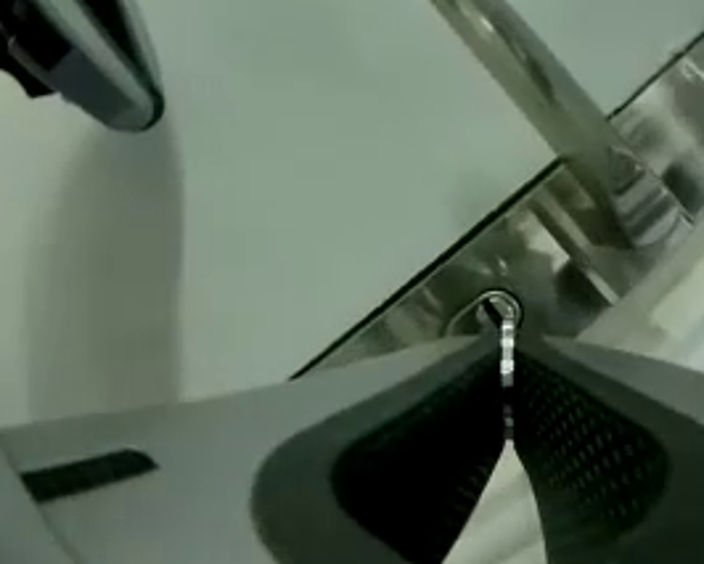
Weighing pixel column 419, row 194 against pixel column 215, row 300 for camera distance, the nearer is pixel column 419, row 194.
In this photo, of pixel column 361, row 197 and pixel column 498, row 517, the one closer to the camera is pixel column 498, row 517.
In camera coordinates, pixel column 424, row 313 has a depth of 18.9 cm.
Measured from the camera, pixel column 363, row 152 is 19.8 cm away.
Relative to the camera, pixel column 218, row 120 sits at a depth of 22.6 cm.
